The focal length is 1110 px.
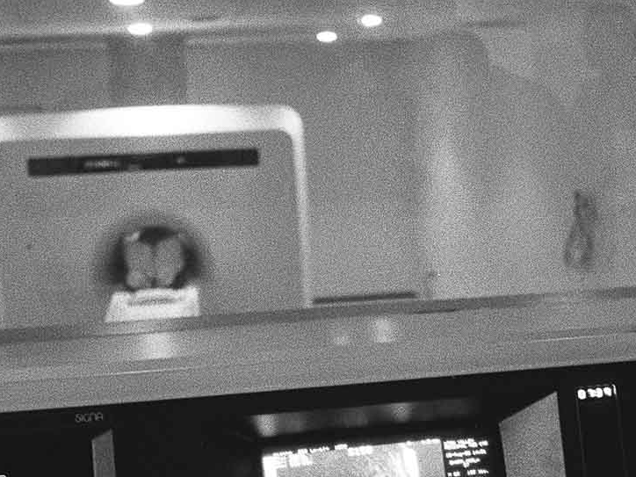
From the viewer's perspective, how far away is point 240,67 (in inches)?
124

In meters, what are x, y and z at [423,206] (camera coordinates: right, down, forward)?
(0.38, -0.11, 3.93)

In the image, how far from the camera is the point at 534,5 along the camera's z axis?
256 cm

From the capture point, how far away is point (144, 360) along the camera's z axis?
1461mm

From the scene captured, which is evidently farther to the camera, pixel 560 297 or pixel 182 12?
pixel 182 12

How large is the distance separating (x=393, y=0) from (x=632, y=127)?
2.15 feet

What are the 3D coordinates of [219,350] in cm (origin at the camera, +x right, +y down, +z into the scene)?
(-16, 18, 182)

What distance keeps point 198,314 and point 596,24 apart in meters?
1.07

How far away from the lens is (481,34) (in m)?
2.94

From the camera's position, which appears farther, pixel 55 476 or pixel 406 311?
pixel 406 311

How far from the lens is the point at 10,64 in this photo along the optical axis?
245 centimetres

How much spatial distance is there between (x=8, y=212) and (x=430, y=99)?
1.43m

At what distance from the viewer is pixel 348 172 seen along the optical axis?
12.3 ft

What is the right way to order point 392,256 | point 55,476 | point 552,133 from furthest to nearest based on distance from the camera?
point 392,256 > point 552,133 > point 55,476

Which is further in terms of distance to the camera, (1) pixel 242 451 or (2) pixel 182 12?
(2) pixel 182 12

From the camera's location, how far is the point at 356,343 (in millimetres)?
1801

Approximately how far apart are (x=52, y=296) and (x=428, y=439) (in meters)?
1.09

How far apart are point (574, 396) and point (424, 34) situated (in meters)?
1.76

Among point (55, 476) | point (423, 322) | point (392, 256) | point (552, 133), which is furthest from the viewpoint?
point (392, 256)

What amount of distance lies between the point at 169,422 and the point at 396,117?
2.28 m

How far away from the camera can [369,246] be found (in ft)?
14.9

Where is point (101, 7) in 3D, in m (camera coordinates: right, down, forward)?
(-0.47, -0.50, 2.56)

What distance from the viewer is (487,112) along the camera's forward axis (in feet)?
9.91
